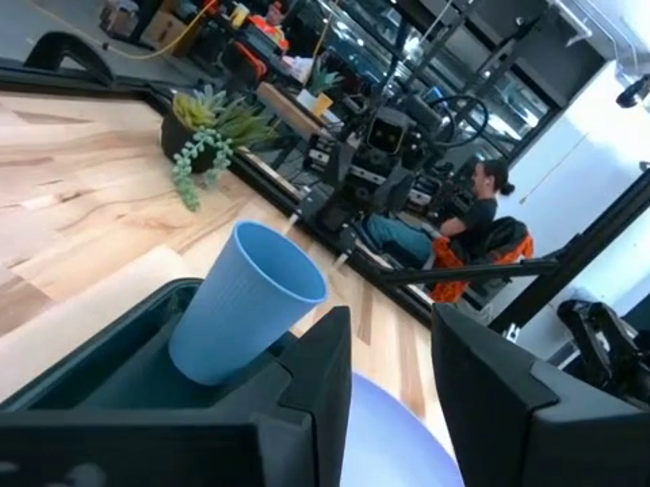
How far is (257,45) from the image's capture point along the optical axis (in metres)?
3.66

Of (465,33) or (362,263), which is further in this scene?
(465,33)

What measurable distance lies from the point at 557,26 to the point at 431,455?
4938mm

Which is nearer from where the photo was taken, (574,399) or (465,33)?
(574,399)

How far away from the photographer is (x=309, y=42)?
4102 millimetres

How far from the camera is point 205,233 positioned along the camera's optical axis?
51.8 cm

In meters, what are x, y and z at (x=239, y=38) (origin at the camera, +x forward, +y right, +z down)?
(3.732, -0.718, -1.724)

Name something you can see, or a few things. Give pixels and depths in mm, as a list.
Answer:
- cup [244, 305]: 286 mm

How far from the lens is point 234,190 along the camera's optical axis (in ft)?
2.29

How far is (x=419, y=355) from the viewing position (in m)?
0.66

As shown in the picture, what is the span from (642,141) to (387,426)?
5.00m

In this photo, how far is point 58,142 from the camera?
1.510 feet

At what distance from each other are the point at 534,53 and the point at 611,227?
14.413 feet

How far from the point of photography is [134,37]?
13.459 feet

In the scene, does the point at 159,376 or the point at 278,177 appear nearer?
the point at 159,376

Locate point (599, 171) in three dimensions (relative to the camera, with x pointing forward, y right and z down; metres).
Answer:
(4.299, 2.797, -0.739)

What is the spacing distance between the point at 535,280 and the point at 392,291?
25.3cm

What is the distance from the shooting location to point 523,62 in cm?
433.8
